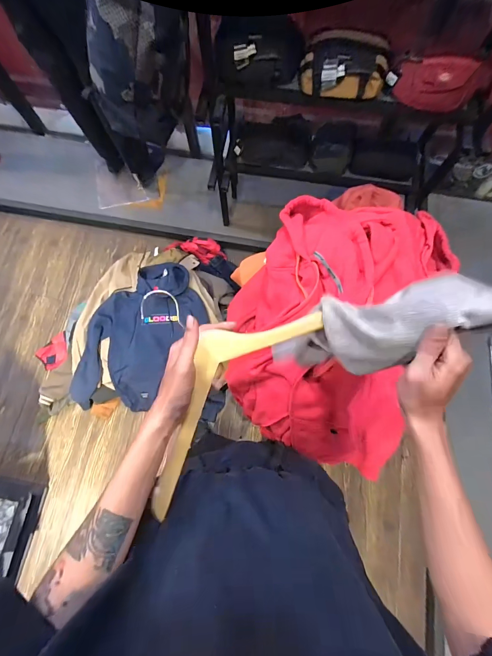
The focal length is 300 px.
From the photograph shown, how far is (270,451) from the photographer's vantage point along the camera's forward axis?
1.917 feet

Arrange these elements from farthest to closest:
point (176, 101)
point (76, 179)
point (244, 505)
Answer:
point (76, 179), point (176, 101), point (244, 505)

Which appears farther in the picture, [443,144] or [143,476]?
[443,144]

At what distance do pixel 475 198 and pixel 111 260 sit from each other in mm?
2071

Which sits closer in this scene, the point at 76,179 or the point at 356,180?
the point at 356,180

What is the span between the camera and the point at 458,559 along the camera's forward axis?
12.73 inches

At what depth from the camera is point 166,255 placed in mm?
1449

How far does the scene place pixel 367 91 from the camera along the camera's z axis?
0.875 m

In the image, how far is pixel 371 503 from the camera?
130.5 centimetres

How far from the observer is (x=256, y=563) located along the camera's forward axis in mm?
313

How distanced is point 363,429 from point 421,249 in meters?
0.470

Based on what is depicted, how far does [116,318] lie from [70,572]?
44.93 inches

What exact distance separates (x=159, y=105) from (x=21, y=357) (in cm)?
139.3

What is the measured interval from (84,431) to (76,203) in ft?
4.473

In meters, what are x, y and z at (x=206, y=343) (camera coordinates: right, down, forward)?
(-0.053, 0.021, 0.393)

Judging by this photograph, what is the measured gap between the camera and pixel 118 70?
2.113ft

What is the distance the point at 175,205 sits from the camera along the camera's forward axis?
5.381 feet

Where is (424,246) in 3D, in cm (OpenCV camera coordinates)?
(45.0, -20.6, 74.3)

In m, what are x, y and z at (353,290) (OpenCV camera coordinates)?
(0.241, -0.083, 0.660)

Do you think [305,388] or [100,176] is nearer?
[305,388]

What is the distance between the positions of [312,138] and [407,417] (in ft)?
3.957

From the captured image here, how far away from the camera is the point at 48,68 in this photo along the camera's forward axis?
3.752 ft

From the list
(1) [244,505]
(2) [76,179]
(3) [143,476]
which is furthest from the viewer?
(2) [76,179]
